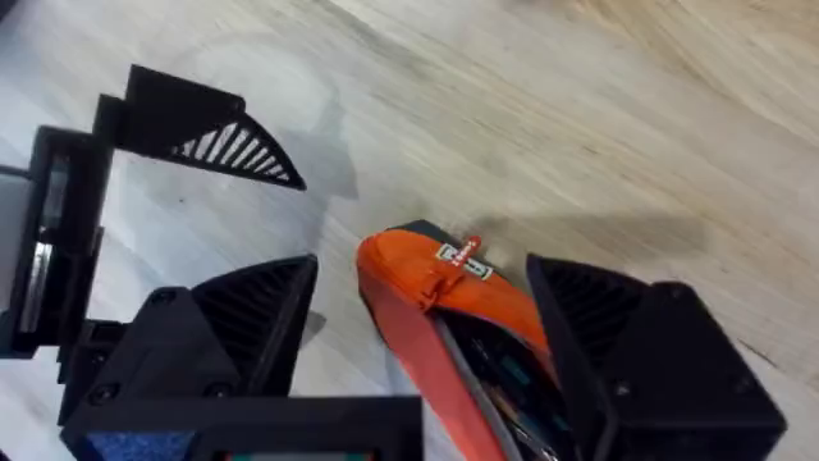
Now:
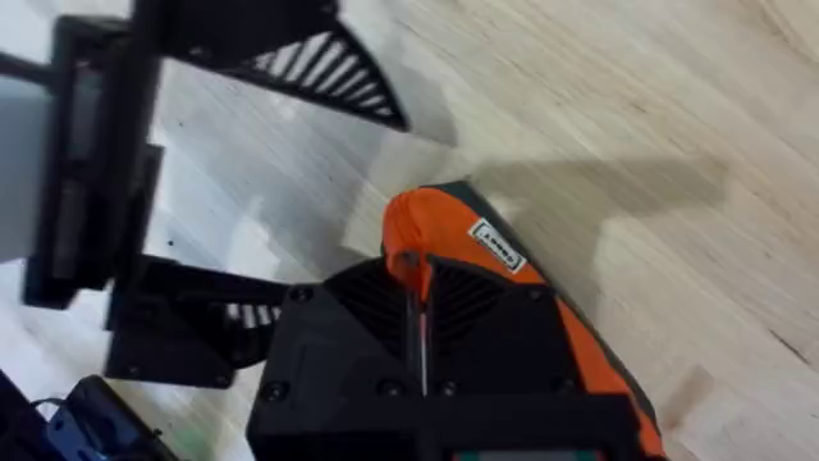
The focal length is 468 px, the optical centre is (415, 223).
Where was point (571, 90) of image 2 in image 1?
[530, 140]
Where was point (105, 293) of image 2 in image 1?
hidden
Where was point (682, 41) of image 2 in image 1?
[620, 91]
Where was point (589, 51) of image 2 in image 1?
[542, 106]
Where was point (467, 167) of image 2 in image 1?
[450, 217]
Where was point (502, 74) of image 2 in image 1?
[468, 132]
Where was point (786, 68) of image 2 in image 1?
[710, 107]
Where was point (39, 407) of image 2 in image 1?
out of view
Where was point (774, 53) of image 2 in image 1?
[699, 95]
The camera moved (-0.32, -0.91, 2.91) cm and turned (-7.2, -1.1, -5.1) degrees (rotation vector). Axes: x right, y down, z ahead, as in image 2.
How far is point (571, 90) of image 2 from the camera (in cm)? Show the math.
Match in image 1: (530, 140)
Lens distortion: small
Corrected for the turn = (530, 140) rotated by (7.2, 1.1, 5.1) degrees = (553, 89)
Parallax in x = 553 − 571 = -18 px
Pixels from centre = 553 − 415 = 138 px
Depth = (focal length × move right − pixels from centre × move ahead) / parallax = (468 × (-0.32) − 138 × 2.91) / (-18) = (-149.76 − 401.58) / (-18) = -551.34 / (-18) = 30.6 cm
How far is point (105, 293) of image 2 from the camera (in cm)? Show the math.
Match in image 1: hidden, so can't triangulate
Depth ≈ 39.2 cm
